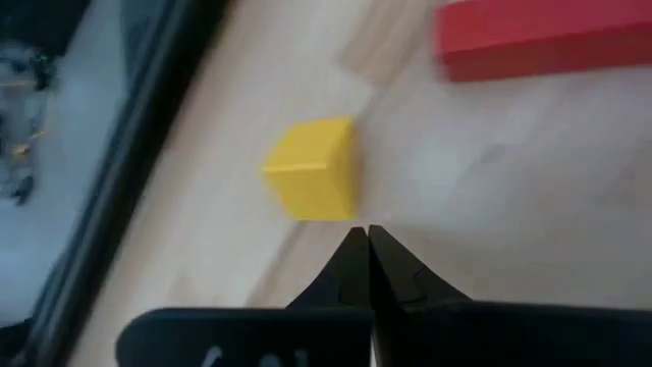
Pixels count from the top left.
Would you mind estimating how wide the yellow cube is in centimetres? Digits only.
3.8
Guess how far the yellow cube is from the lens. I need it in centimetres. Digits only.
12.1
